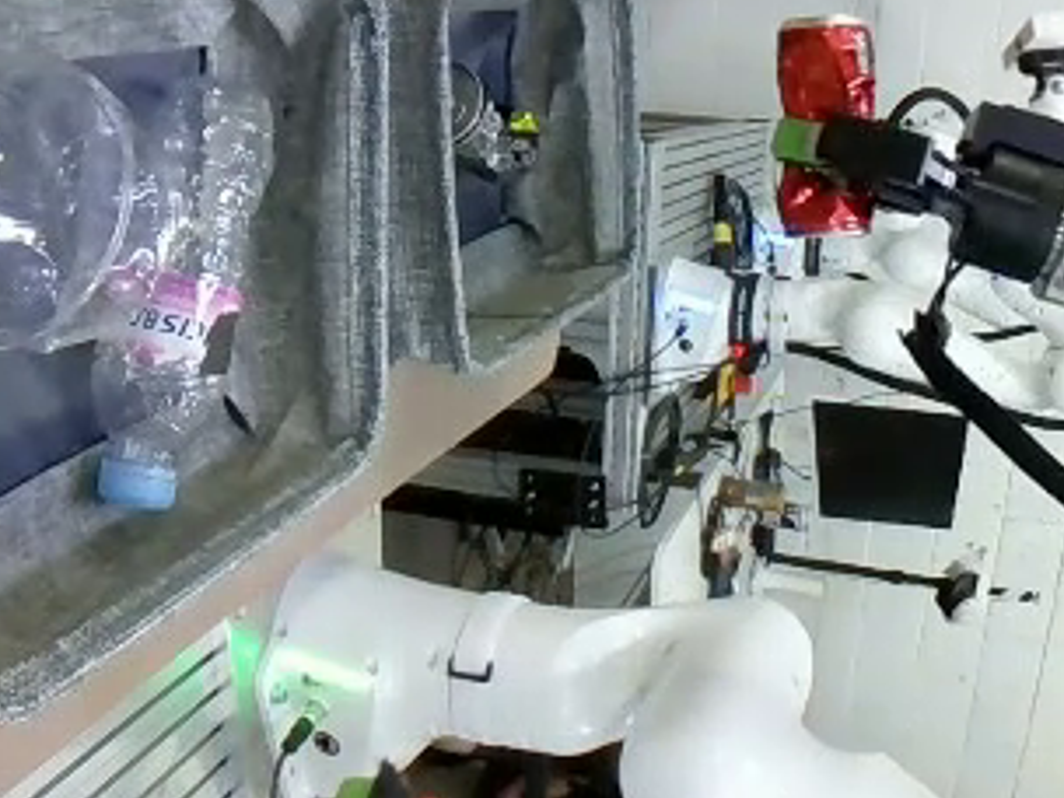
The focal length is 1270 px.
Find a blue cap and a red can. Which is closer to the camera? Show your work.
Blue cap: at (138, 484), depth ≈ 46.6 cm
Red can: at (824, 47), depth ≈ 66.8 cm
Depths: 46.6 < 66.8
Closer: blue cap
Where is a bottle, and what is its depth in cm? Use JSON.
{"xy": [215, 131], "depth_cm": 50.0}
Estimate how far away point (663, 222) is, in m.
2.00
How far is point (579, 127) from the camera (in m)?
0.85
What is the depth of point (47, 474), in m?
0.45
